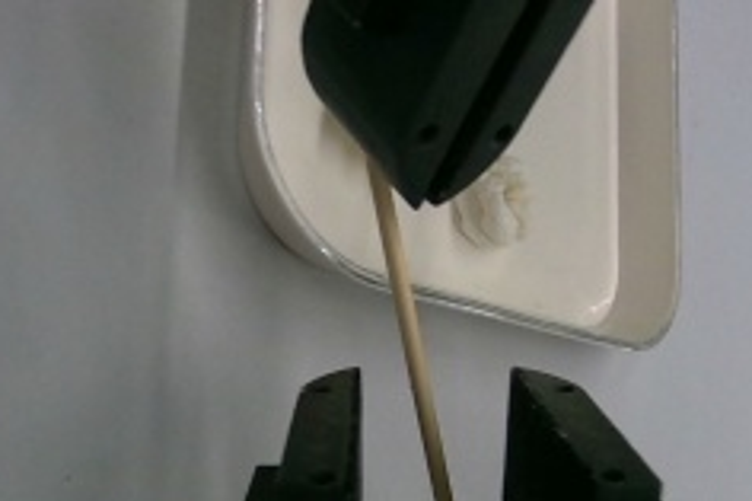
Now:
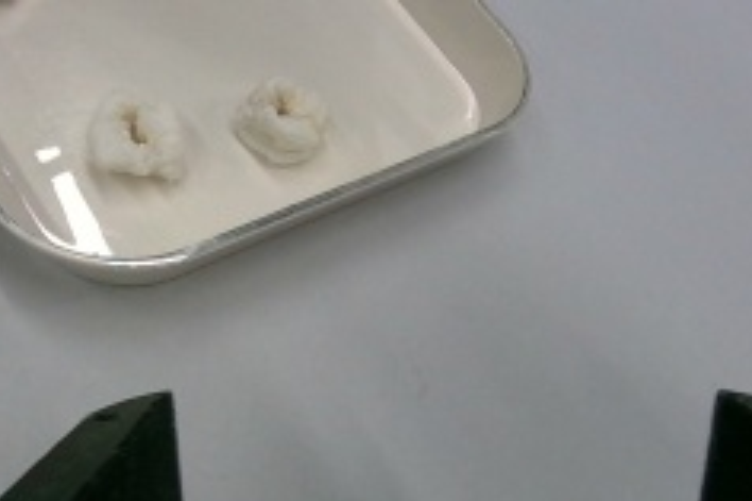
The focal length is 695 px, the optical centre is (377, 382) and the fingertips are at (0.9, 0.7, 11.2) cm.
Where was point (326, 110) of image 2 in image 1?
[533, 225]
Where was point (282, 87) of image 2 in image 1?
[520, 177]
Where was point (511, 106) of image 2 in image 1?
[641, 336]
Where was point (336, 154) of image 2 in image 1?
[506, 258]
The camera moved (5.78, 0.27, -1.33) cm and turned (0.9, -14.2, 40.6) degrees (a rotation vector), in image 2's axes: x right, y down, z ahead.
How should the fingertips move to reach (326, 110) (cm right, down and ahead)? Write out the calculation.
Match in image 1: (533, 225)
Lens distortion: small
Without the rotation = (533, 225) rotated by (-0.9, 14.2, -40.6) degrees = (561, 97)
Shift in x = 561 − 326 = 235 px
Pixels from centre = 561 − 377 = 184 px
Depth = (focal length × move right − pixels from centre × move ahead) ÷ shift = (695 × 5.78 − 184 × (-1.33)) ÷ 235 = (4017.1 − (-244.72)) ÷ 235 = 4261.82 ÷ 235 = 18.1 cm
Right of the camera = (x − centre x) × depth ÷ focal length = (326 − 377) × 18.1 ÷ 695 = -1.3 cm
Down from the camera = (y − centre y) × depth ÷ focal length = (110 − 382) × 18.1 ÷ 695 = -7.1 cm
From the fingertips = (right, down, depth) − fingertips = (-1.3, -7.1, 18.1) − (0.9, 0.7, 11.2) = (-2.2, -7.8, 6.9) cm
Between the fingers? no
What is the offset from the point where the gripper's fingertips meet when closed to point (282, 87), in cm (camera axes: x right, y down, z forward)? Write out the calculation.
Match in image 1: (520, 177)
Lens distortion: small
Without the rotation = (520, 177) rotated by (-0.9, 14.2, -40.6) degrees = (517, 71)
Shift in x = 517 − 282 = 235 px
Pixels from centre = 517 − 377 = 140 px
Depth = (focal length × move right − pixels from centre × move ahead) ÷ shift = (695 × 5.78 − 140 × (-1.33)) ÷ 235 = (4017.1 − (-186.2)) ÷ 235 = 4203.3 ÷ 235 = 17.9 cm
Right of the camera = (x − centre x) × depth ÷ focal length = (282 − 377) × 17.9 ÷ 695 = -2.4 cm
Down from the camera = (y − centre y) × depth ÷ focal length = (87 − 382) × 17.9 ÷ 695 = -7.6 cm
From the fingertips = (right, down, depth) − fingertips = (-2.4, -7.6, 17.9) − (0.9, 0.7, 11.2) = (-3.3, -8.3, 6.7) cm
Between the fingers? no
